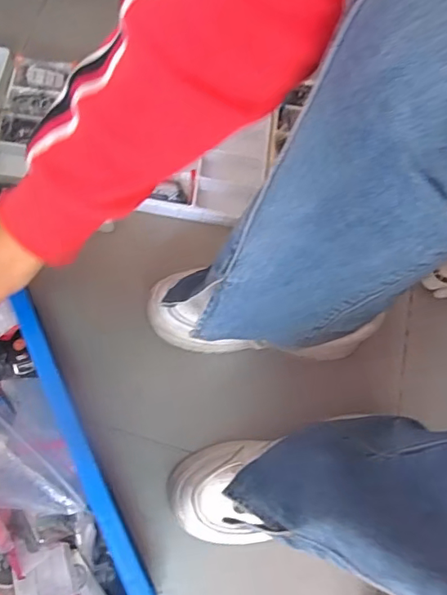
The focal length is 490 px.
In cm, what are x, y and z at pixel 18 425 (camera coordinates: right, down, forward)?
(-19.1, 11.7, 42.5)

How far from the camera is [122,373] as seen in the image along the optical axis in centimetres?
59.1

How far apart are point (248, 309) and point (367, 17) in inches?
10.36

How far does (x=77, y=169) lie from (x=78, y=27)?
52.7 cm

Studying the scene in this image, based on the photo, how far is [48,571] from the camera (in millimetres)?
403

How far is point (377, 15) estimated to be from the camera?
0.195 meters

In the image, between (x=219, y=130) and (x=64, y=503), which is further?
(x=64, y=503)

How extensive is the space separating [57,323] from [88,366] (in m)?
0.065

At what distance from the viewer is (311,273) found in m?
0.385

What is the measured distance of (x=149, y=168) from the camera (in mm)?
300

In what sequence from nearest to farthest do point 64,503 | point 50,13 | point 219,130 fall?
point 219,130 → point 64,503 → point 50,13

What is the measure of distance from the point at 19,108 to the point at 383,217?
0.526 metres

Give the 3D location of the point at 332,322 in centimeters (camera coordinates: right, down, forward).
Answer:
(8.7, 2.1, 44.6)

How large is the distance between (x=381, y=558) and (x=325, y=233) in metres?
0.179

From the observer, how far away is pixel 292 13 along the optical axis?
9.99 inches

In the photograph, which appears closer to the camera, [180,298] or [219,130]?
[219,130]

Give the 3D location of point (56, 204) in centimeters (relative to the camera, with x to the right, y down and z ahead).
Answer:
(-10.6, -5.9, 29.2)

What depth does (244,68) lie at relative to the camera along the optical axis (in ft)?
0.902

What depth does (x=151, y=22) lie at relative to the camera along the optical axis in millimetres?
252

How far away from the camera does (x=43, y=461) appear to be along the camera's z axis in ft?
1.382

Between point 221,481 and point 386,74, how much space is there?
0.384 meters

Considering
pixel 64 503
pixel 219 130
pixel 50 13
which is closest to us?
pixel 219 130
